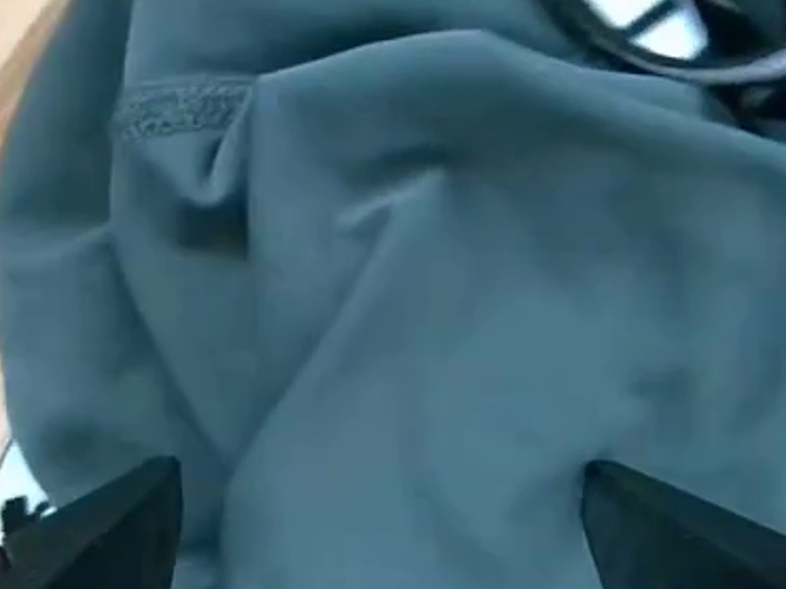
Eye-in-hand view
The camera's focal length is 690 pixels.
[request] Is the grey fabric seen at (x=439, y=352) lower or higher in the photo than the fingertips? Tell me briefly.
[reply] The grey fabric seen at (x=439, y=352) is higher in the photo.
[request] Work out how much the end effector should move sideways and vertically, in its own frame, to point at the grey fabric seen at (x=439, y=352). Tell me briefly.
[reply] You'd move 0.009 m to the right and 0.021 m up.
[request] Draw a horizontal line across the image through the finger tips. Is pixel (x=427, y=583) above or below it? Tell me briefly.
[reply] Pixel (x=427, y=583) appears below the finger tips in the image.
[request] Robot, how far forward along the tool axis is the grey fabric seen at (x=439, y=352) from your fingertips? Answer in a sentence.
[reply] The gripper's remaining advance to be level with the grey fabric seen at (x=439, y=352) is 0.008 m.
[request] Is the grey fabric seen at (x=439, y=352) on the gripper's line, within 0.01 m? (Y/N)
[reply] N
